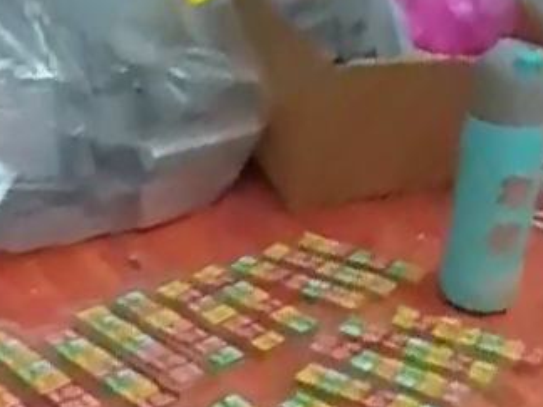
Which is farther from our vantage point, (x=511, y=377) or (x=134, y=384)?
(x=511, y=377)

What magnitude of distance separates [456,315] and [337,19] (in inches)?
10.76

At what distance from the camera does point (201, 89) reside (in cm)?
83.8

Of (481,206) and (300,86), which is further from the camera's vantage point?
(300,86)

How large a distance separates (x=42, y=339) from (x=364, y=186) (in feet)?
1.309

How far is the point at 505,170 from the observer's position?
0.731m

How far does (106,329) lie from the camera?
71.7 cm

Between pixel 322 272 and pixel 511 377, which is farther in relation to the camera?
pixel 322 272

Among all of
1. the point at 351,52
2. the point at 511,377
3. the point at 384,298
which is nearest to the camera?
the point at 511,377

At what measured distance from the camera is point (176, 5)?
81.9cm

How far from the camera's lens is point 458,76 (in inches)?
36.22

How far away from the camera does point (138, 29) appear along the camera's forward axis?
80.9 cm

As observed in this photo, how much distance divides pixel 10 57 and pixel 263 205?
292 millimetres

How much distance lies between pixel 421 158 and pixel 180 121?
25.8 centimetres

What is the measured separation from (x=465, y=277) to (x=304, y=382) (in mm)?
186

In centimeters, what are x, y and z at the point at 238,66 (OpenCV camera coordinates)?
(-3.5, -14.7, 101.2)

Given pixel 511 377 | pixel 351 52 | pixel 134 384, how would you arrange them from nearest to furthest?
pixel 134 384 → pixel 511 377 → pixel 351 52

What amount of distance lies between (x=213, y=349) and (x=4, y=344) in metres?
0.150

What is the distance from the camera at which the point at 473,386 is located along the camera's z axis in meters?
0.687

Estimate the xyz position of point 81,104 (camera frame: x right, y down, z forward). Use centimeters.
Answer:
(-18.1, -9.4, 89.8)

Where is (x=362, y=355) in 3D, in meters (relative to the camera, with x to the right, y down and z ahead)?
(0.068, 0.113, 0.711)

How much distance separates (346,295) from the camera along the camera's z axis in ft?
2.596

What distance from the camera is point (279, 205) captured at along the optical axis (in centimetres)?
96.6
